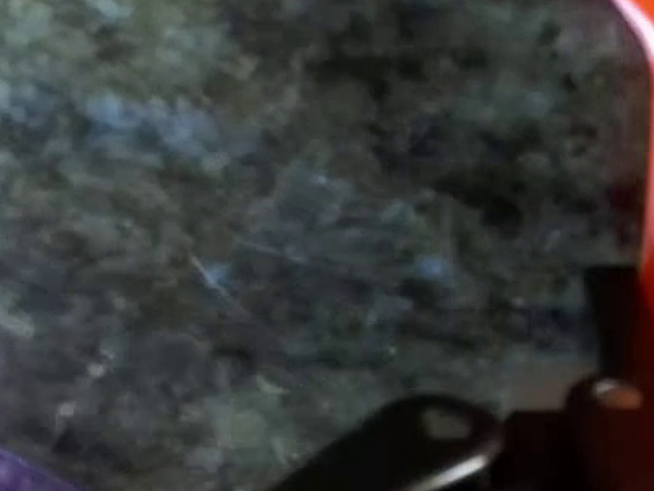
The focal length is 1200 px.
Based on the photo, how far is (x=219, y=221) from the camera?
0.588ft

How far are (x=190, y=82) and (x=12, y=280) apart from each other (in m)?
0.040

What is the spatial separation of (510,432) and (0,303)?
0.089 meters

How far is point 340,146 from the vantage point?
17.5 cm

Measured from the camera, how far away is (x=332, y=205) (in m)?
0.178

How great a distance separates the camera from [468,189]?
0.177m

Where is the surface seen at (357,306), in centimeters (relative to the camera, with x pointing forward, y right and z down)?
(18.3, 0.5, 0.9)

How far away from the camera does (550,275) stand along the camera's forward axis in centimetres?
18.1

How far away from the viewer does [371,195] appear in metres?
0.178

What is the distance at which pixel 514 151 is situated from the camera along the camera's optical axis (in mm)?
175

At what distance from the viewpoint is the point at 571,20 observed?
0.555ft

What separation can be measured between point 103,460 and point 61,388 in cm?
1.3

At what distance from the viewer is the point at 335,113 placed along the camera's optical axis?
6.85 inches

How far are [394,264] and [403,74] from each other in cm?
2.9

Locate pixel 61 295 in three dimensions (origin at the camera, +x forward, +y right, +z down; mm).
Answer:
(183, -38, 7)

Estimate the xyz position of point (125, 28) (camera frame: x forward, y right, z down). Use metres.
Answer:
(0.171, -0.028, -0.030)
